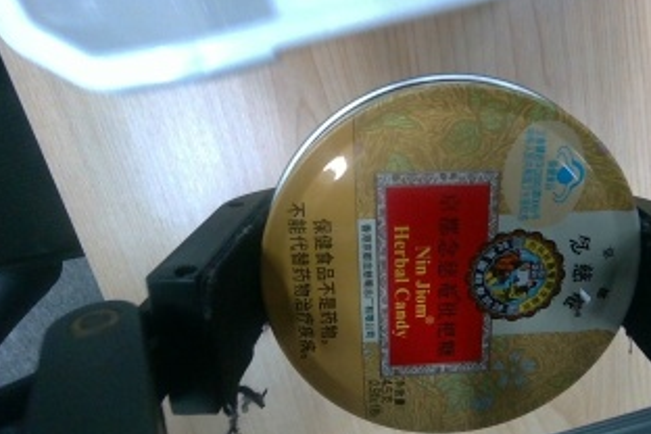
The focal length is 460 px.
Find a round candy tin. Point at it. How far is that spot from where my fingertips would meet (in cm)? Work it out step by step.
Where the fingertips would meet: pixel (431, 224), depth ≈ 11.2 cm
Round candy tin: pixel (453, 230), depth ≈ 7.7 cm
Ahead = object depth - fingertip depth = 7.7 - 11.2 = -3.5 cm
Right of the fingertips ≈ 0.1 cm
Down from the fingertips ≈ -0.1 cm
Straight-line distance = sqrt(ahead^2 + right^2 + down^2) = sqrt((-3.5)^2 + 0.1^2 + (-0.1)^2) = 3.5 cm
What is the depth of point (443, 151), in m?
0.07
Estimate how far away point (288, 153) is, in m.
0.23
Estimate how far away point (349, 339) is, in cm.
8.2
